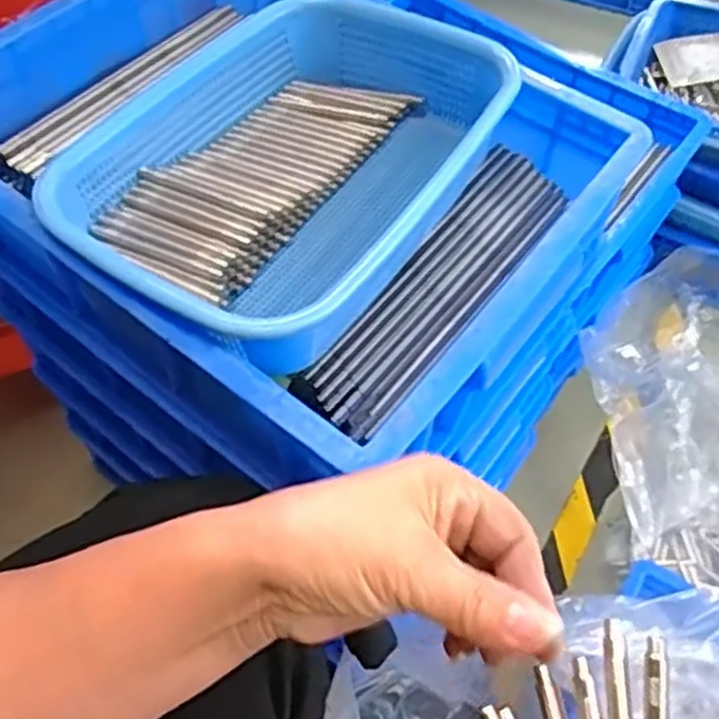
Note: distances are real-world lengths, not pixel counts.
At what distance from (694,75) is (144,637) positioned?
3.045 feet

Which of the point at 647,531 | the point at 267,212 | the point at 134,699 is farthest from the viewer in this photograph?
the point at 647,531

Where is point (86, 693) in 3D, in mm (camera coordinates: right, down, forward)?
(-103, 125, 311)

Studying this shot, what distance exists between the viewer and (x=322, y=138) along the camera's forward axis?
552 millimetres

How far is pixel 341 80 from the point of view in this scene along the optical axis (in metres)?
0.583

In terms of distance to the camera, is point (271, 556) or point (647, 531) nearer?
point (271, 556)

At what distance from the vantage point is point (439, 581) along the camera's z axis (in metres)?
0.290

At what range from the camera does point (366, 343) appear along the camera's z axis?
1.556 feet

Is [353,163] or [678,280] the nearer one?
[353,163]

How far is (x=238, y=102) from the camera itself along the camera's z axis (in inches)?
21.74

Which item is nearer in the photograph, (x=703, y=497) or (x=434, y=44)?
(x=434, y=44)

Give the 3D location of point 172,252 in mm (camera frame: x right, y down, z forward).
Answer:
(-112, -64, 464)

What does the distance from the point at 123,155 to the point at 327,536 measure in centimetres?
30.5

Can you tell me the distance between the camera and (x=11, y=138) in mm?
554

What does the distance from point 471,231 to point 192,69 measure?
0.222 meters

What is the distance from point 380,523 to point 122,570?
10.2cm

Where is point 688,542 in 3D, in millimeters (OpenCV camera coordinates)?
(355, 195, 865)

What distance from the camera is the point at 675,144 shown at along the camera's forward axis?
2.632 ft

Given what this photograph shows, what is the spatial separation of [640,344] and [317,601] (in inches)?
28.72

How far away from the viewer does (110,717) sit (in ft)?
1.050

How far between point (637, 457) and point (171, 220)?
571mm

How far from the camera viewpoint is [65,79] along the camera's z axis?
582 millimetres

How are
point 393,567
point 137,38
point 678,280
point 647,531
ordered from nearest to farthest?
point 393,567, point 137,38, point 647,531, point 678,280
